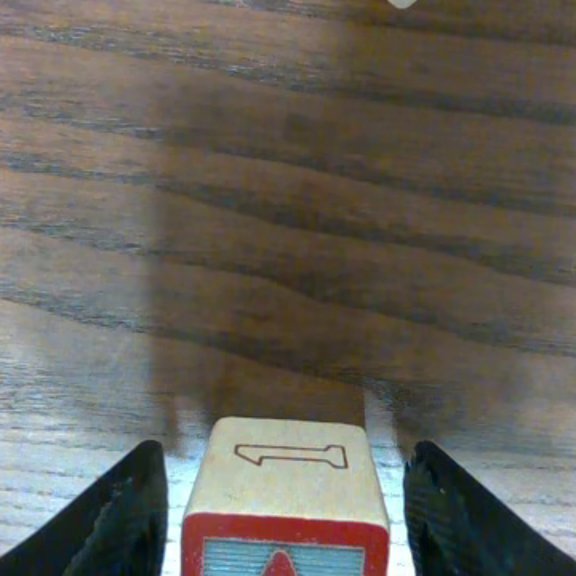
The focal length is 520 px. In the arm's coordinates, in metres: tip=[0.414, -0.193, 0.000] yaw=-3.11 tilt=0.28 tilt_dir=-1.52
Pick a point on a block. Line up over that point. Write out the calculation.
Block: pixel (285, 514)
Where the gripper would land: (275, 472)
Gap right in the picture ≈ 0.002 m
Gap up in the picture ≈ 0.007 m, after correcting for the viewing angle (in raw pixels, the point is below the landing spot)
Picture right, in the arm's axes = (cos(yaw), sin(yaw)) = (cos(-3.11), sin(-3.11)) = (-1.000, -0.032)
Picture up, in the arm's axes = (-sin(yaw), cos(yaw)) = (0.032, -1.000)
Move = gap right * picture right + gap up * picture up = 0.002 * (-1.000, -0.032) + 0.007 * (0.032, -1.000) = (-0.002, -0.007) m
Goal = tip + move = (0.414, -0.193) + (-0.002, -0.007) = (0.412, -0.200) m
Distance to move = sqrt((-0.002)^2 + (-0.007)^2) = 0.007 m
Lined up before moving (within 0.02 m)? 0.007 < 0.02, so yes
